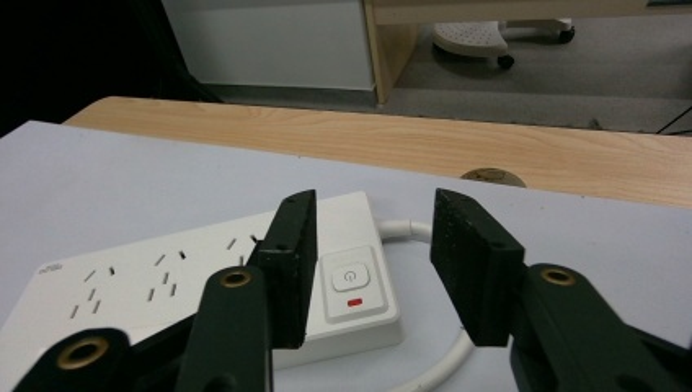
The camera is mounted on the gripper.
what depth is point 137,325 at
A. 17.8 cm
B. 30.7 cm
A

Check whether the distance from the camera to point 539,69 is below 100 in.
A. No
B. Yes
B

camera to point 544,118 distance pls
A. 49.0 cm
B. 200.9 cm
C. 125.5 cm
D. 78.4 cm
C

